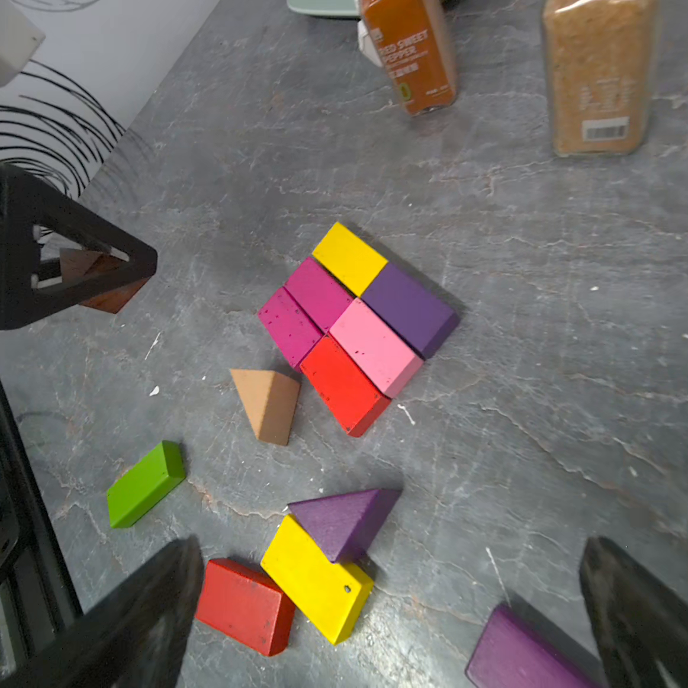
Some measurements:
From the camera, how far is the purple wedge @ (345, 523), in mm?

199

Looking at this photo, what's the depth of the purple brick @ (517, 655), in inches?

6

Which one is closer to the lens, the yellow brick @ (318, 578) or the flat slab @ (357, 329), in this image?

yellow brick

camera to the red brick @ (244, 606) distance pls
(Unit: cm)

22

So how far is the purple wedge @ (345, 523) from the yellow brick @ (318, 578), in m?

0.04

